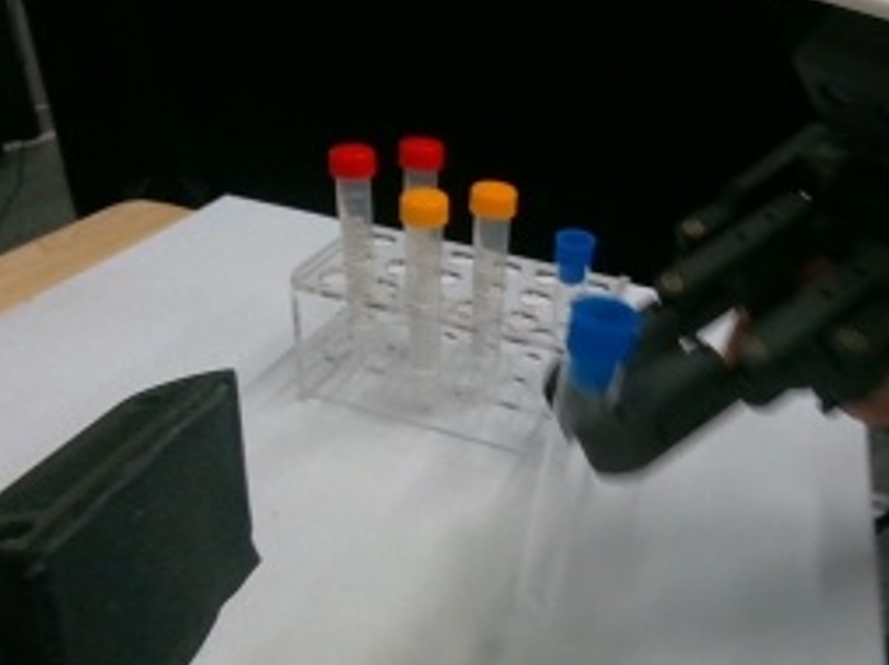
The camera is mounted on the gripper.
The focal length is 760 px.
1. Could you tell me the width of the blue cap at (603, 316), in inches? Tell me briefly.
Roughly 0.6 inches.
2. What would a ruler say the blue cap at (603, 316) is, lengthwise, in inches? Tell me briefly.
Around 0.9 inches, longest side.
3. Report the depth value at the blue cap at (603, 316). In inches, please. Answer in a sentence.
I'd say 7.1 inches.
